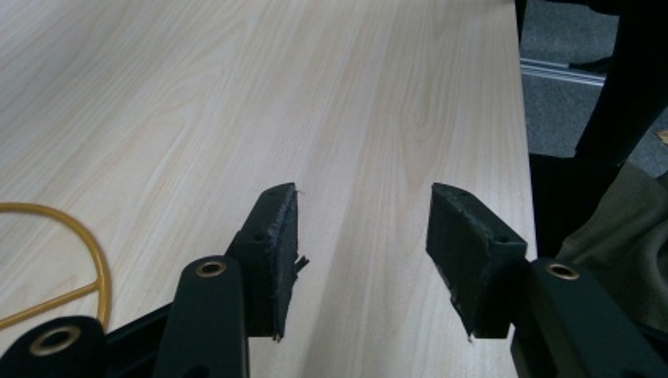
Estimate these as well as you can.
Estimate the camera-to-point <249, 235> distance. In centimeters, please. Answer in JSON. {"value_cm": 7.5}
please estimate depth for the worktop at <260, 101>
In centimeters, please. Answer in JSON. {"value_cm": 24.7}
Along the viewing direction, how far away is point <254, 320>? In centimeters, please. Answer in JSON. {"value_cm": 7.7}
